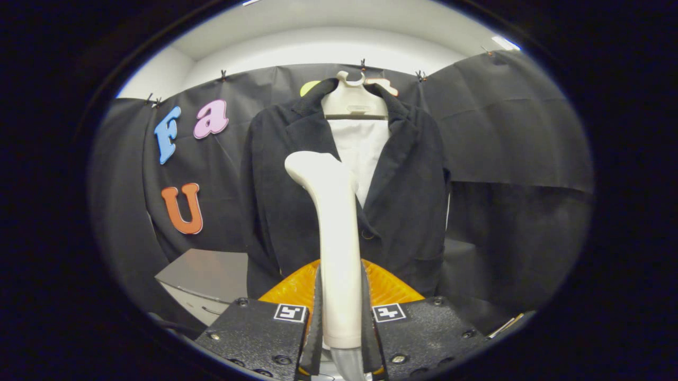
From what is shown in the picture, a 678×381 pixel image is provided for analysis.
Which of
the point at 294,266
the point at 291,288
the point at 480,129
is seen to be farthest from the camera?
the point at 480,129

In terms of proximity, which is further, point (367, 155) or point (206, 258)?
point (206, 258)

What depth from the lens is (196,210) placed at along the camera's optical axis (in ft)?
1.892

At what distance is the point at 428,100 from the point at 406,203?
3.207 feet

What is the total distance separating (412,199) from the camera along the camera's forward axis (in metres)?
0.296

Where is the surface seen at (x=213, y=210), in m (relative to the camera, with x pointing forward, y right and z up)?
(0.605, -0.565, -0.066)

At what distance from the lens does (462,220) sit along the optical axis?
77.8cm

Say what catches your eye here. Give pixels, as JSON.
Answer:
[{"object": "pale hanger", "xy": [352, 98]}]

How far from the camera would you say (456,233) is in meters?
0.819

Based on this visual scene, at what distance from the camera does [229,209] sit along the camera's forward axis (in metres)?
0.623

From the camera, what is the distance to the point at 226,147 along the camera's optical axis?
587 millimetres

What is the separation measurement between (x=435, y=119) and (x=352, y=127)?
0.825m

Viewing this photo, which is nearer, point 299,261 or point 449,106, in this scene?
point 299,261

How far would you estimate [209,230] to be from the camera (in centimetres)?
60.6

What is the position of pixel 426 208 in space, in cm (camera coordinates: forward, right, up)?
(30.3, 15.9, -2.5)

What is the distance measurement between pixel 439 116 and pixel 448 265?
1.002 metres

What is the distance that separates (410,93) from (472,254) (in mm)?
1124

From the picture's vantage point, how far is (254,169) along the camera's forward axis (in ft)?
0.884
